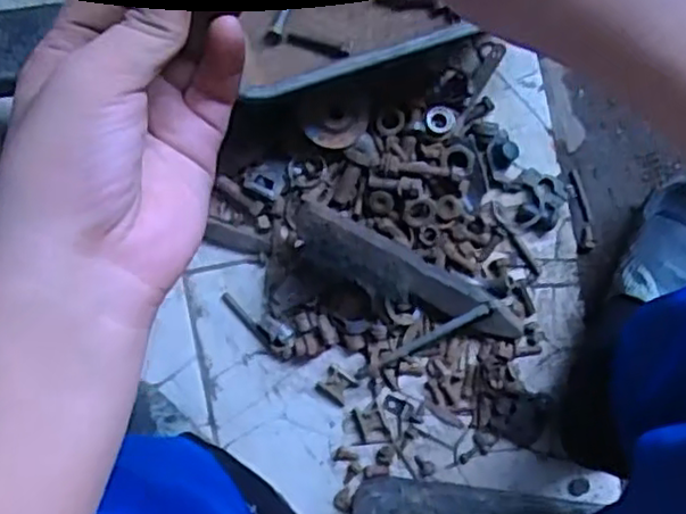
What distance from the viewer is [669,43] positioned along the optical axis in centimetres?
22.8

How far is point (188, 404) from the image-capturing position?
31.17 inches

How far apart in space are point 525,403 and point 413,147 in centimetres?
27.7

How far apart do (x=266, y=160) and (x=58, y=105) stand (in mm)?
512

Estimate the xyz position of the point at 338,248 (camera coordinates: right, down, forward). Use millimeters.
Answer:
(-4, -8, 712)

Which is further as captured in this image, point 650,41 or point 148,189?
point 148,189

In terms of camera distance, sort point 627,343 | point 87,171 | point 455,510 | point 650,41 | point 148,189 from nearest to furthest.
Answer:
point 650,41, point 87,171, point 148,189, point 627,343, point 455,510

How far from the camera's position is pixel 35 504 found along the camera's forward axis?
0.884 ft

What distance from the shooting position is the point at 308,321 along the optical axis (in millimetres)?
769

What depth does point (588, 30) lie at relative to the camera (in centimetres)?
23.8

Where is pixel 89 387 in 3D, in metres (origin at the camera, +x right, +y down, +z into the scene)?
(-0.092, 0.047, 0.275)

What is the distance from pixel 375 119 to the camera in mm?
749

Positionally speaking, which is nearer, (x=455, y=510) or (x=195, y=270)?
(x=455, y=510)

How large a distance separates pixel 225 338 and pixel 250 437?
0.11 metres

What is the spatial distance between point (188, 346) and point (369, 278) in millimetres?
213

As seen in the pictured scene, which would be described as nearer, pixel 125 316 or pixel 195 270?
pixel 125 316

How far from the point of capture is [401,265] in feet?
2.39

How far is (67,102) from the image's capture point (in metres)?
0.26

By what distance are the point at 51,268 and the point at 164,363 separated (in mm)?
548

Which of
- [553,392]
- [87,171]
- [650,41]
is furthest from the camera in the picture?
[553,392]

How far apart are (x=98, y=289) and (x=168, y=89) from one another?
0.301 ft

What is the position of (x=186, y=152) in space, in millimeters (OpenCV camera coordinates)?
(-65, -43, 315)

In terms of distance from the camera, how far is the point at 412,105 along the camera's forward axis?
2.467 feet
